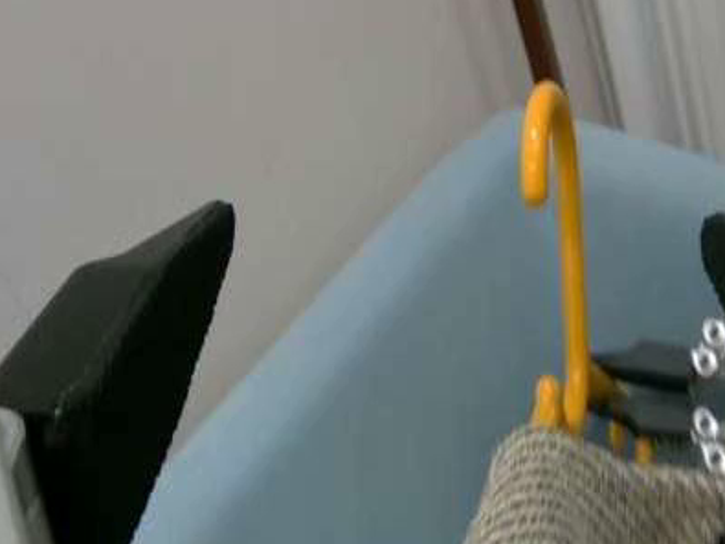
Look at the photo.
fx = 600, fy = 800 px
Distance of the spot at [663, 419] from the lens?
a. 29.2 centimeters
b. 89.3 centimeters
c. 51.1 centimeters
a
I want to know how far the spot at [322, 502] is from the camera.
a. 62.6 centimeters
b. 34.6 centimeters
a
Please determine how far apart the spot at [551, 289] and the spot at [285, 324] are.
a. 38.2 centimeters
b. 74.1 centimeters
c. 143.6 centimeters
a
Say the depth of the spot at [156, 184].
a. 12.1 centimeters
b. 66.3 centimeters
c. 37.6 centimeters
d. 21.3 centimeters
b
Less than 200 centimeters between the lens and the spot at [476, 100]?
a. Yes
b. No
a
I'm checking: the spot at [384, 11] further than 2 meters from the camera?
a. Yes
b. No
b
